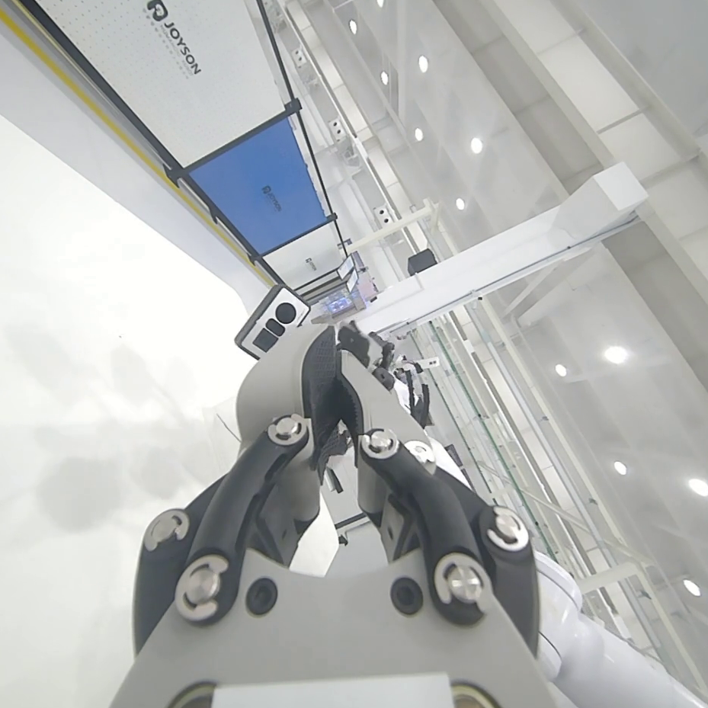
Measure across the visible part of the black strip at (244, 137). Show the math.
True size ≈ 89.9 cm
Endpoints: (191, 171), (300, 103)
Size in pixels = sqrt((300 - 191)^2 + (171 - 103)^2) = 128 px
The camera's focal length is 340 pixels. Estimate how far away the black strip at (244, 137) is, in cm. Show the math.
Distance from the camera = focal length * true size / size in pixels = 340 * 89.9 / 128 = 238.8 cm
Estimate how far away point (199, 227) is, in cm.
253.9
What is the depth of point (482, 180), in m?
4.472
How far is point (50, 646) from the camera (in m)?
0.179
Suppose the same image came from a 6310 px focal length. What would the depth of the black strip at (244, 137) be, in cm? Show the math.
Distance from the camera = focal length * true size / size in pixels = 6310 * 89.9 / 128 = 4431.8 cm
